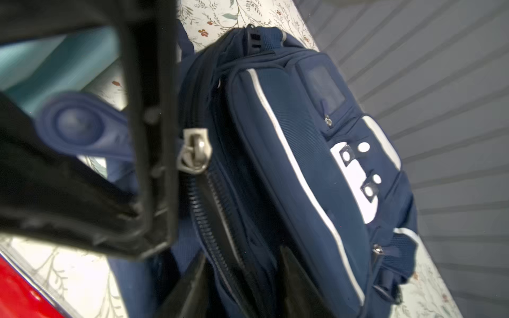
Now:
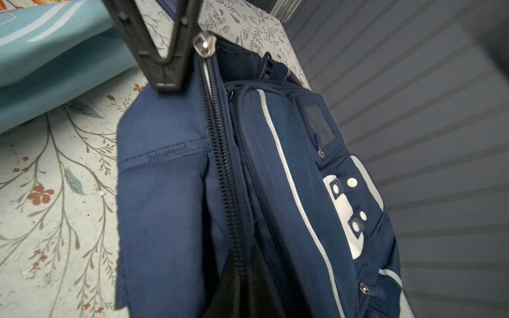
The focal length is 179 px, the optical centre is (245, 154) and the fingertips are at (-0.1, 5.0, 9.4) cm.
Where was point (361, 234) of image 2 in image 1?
[374, 198]
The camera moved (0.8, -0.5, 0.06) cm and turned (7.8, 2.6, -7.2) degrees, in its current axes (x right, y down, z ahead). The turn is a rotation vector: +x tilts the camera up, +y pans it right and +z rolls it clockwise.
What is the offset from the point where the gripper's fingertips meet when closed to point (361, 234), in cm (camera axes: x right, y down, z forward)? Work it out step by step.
In image 1: (374, 198)
Lens distortion: small
Without the rotation = (374, 198) rotated by (-7.8, -2.6, 7.2) degrees = (360, 239)
Parallax in y = 239 - 234 = 5 px, too small to triangulate
Depth ≈ 26.9 cm
Right of the camera ≈ 17.5 cm
Down from the camera ≈ 11.3 cm
From the fingertips = (right, down, depth) - fingertips = (17.5, 11.3, 26.9) - (-0.1, 5.0, 9.4) = (17.6, 6.3, 17.5) cm
Between the fingers? no
